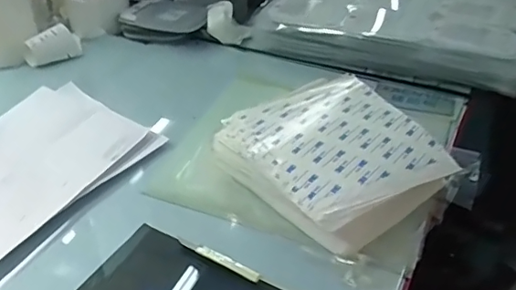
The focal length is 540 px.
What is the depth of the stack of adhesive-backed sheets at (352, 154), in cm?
63.4
